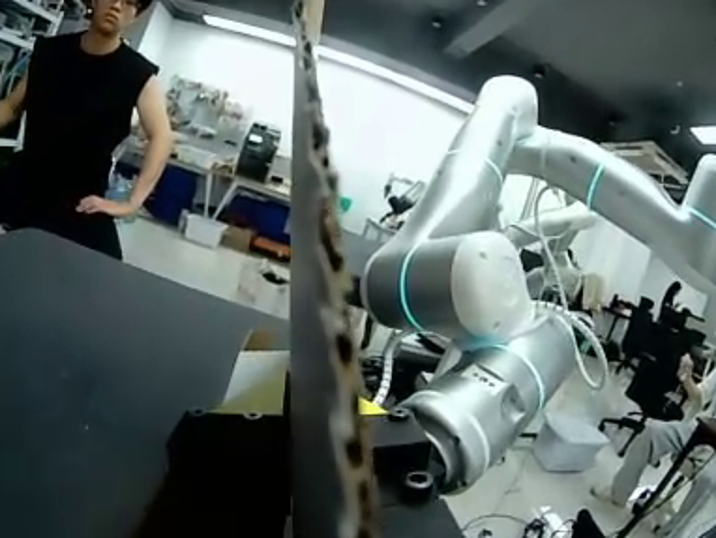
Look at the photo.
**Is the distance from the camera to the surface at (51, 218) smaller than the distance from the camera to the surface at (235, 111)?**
yep

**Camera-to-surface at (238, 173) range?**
approximately 4.25m

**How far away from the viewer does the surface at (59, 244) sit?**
approximately 0.58m

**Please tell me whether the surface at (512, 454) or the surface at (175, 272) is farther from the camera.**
the surface at (175, 272)

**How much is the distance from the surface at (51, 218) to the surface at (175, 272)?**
approximately 1.97m

